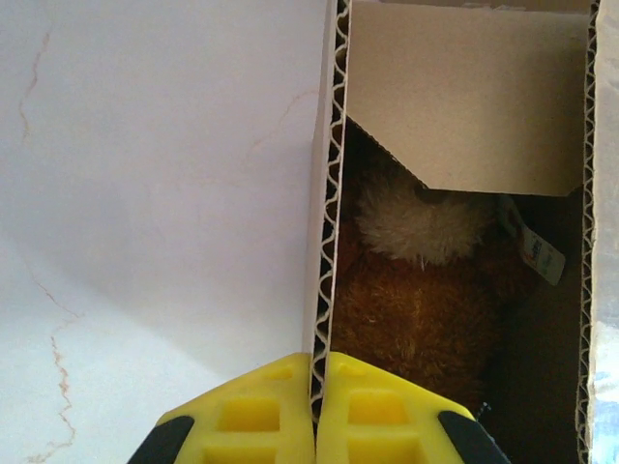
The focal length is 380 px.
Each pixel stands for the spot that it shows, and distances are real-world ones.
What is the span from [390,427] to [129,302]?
0.287 metres

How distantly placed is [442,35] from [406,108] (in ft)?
0.094

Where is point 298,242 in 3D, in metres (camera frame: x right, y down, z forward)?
(-0.009, 0.009, 0.305)

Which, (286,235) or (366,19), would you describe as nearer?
(366,19)

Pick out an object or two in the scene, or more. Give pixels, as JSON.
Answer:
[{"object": "brown plush toy", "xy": [417, 309]}, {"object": "paper tag", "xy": [538, 252]}]

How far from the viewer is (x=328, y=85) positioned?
8.5 centimetres

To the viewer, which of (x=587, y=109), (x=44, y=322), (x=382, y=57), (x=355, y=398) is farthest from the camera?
(x=44, y=322)

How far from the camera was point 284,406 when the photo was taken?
7.0 cm

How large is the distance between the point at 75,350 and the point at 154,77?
0.746 feet

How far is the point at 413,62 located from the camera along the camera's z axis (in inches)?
5.31

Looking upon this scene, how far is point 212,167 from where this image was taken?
30.6 cm

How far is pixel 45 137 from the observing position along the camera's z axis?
0.304 meters

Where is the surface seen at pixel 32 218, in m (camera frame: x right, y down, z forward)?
(-0.222, -0.010, 0.301)

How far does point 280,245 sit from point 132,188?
0.127 m

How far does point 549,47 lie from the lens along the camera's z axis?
0.432 ft

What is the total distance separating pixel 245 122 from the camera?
30.8 centimetres

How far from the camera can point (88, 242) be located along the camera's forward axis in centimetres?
30.1

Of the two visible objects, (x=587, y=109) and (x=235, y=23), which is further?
(x=235, y=23)
